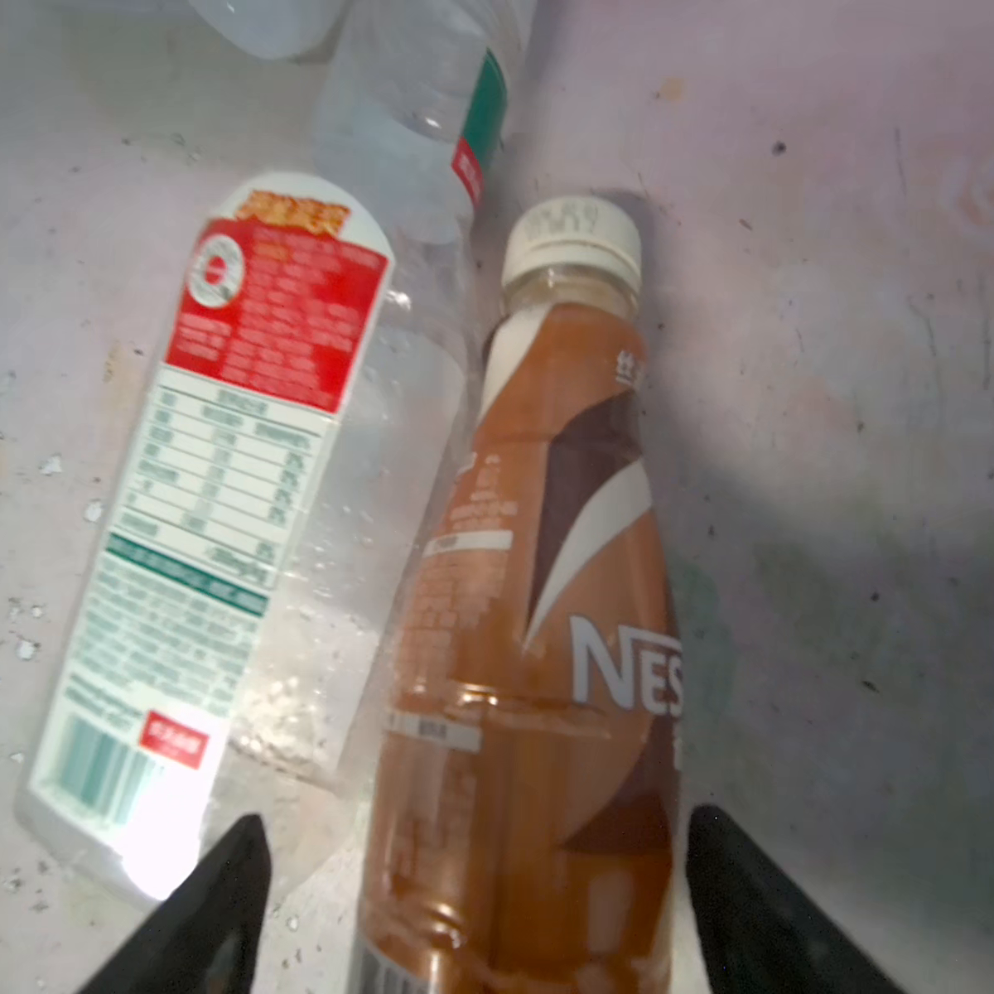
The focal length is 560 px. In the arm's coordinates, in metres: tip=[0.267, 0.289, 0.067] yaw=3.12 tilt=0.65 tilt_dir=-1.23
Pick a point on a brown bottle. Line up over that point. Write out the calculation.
Brown bottle: pixel (522, 822)
Spot straight below the gripper: (467, 841)
Error right in the image ≈ 0.011 m
Error up in the image ≈ 0.007 m
Image right, in the arm's axes = (cos(yaw), sin(yaw)) = (cos(3.12), sin(3.12)) = (-1.000, 0.022)
Image up, in the arm's axes = (-sin(yaw), cos(yaw)) = (-0.022, -1.000)
Move = error right · image right + error up · image up = 0.011 · (-1.000, 0.022) + 0.007 · (-0.022, -1.000) = (-0.011, -0.007) m
Target = tip + move = (0.267, 0.289) + (-0.011, -0.007) = (0.256, 0.282) m
Distance to move = √((-0.011)² + (-0.007)²) = 0.013 m
Lined up to begin with (within 0.02 m)? 0.013 < 0.02, so yes
